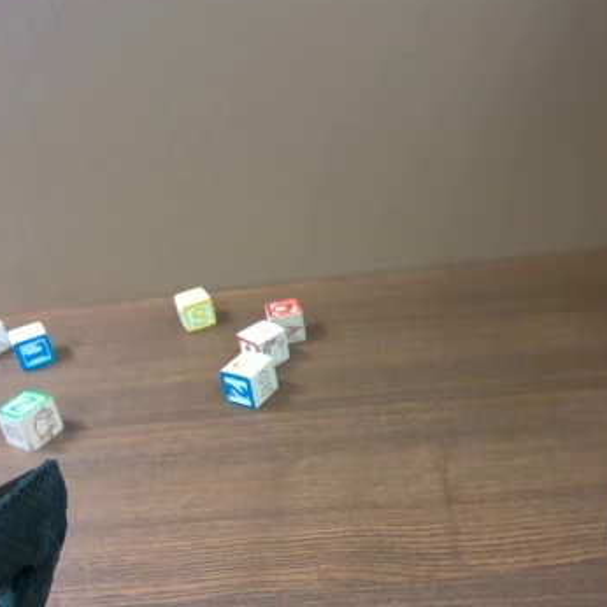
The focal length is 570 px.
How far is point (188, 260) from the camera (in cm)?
63.3
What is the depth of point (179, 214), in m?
0.610
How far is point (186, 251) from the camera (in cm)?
62.9
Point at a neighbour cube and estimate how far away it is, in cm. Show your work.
Position in the image: (249, 381)
Edges: (228, 400), (271, 358)
Size in pixels = √((271 − 228)² + (400 − 358)²) = 60 px
Physical size ≈ 4.6 cm
Depth = focal length × physical size ÷ size in pixels = 570 × 4.6 ÷ 60 = 43.7 cm
